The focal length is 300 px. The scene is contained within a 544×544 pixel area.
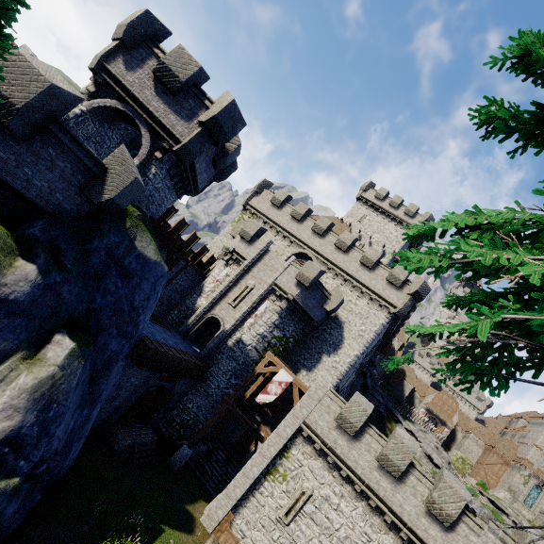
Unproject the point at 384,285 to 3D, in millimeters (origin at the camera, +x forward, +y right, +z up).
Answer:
(27304, 10302, -1238)

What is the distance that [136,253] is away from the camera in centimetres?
1354

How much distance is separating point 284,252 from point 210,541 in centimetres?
2320

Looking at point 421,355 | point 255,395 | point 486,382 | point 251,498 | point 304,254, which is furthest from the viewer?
point 421,355

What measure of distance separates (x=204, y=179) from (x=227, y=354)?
1320cm

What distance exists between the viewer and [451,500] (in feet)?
48.9

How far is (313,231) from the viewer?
31240 mm

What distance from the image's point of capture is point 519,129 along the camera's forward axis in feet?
10.7

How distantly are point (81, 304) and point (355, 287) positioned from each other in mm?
22536

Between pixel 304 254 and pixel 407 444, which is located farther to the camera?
pixel 304 254

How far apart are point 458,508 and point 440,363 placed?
231 ft

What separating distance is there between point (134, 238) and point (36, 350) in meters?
5.69

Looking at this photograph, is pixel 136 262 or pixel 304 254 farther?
pixel 304 254

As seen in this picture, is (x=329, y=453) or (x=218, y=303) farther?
(x=218, y=303)

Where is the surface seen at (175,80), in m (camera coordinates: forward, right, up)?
(14.07, -4.30, 8.59)

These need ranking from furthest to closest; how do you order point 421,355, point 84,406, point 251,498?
1. point 421,355
2. point 251,498
3. point 84,406

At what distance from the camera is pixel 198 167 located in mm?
16383

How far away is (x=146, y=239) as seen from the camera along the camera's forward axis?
1439 cm

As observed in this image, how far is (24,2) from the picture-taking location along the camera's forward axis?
18.2 ft

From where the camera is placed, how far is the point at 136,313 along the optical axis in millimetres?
14083

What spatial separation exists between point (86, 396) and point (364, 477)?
15.0 metres

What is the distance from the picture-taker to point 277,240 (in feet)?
105

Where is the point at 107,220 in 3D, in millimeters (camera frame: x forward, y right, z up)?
(12471, -6606, 2073)
